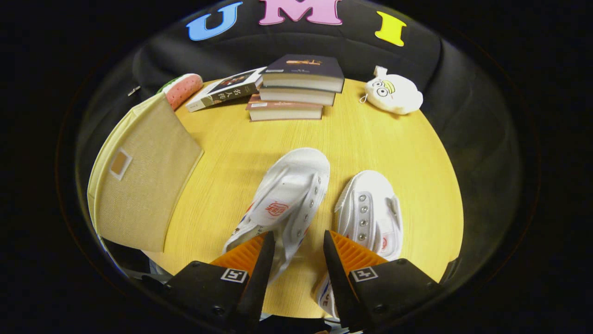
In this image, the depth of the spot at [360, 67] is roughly 517 mm.
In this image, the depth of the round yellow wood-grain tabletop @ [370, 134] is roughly 306 mm.
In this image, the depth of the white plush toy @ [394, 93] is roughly 301 mm.
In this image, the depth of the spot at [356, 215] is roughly 171 mm.
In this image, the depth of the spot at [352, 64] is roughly 507 mm.
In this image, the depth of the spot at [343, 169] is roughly 256 mm.
